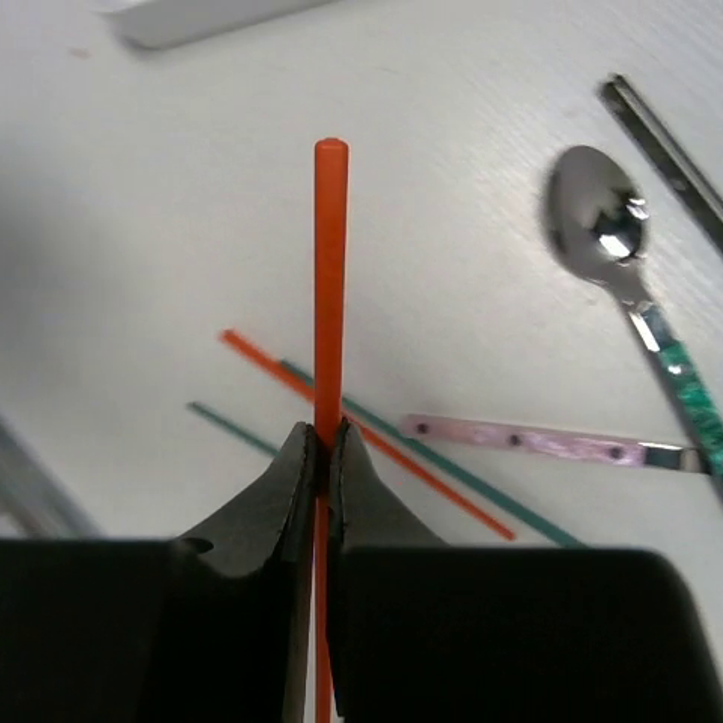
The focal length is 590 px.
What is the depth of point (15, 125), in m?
0.354
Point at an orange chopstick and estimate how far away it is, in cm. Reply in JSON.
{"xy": [235, 339], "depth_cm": 32.9}
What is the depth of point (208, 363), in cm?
33.6
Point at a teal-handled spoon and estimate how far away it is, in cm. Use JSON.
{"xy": [597, 207], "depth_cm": 25.8}
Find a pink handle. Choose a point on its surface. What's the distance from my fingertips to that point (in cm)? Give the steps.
Where the fingertips would meet: pixel (329, 436), depth: about 14.9 cm
Pink handle: pixel (583, 448), depth: about 28.7 cm
Ahead = object depth - fingertip depth = 28.7 - 14.9 = 13.8 cm
Right of the fingertips: about 11.8 cm
Down from the fingertips: about 2.1 cm
Total distance = sqrt(ahead^2 + right^2 + down^2) = sqrt(13.8^2 + 11.8^2 + 2.1^2) = 18.3 cm
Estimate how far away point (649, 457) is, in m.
0.279
